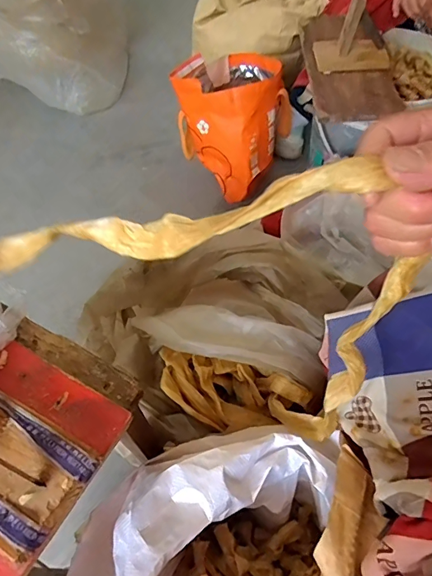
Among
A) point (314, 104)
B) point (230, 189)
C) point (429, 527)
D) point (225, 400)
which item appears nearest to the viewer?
point (429, 527)

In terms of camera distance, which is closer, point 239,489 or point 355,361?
point 355,361

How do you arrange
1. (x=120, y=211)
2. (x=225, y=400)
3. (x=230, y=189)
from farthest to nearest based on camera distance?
(x=120, y=211)
(x=230, y=189)
(x=225, y=400)

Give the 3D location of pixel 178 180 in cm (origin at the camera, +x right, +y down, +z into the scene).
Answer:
(-10.1, -28.7, 113.0)

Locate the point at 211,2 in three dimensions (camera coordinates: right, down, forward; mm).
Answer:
(-14, -847, 1249)

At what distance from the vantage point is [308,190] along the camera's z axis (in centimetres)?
20.1

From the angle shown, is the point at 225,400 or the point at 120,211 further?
the point at 120,211

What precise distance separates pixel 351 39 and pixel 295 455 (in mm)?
801

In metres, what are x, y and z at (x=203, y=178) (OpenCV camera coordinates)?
(-0.033, -0.285, 1.093)

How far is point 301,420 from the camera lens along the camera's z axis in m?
0.512

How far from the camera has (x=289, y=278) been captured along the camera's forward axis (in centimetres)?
66.8

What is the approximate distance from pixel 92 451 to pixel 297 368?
0.325 metres

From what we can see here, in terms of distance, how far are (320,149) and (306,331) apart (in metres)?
0.579

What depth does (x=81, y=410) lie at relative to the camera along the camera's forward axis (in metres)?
0.368

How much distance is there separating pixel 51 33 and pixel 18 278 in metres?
0.834

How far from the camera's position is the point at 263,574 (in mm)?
488

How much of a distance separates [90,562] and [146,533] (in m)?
0.123

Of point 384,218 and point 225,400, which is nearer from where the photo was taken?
point 384,218

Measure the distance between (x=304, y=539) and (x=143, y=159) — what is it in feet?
3.347

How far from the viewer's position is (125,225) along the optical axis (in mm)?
318

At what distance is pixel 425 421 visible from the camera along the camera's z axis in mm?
395

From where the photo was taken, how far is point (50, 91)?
1.321 meters
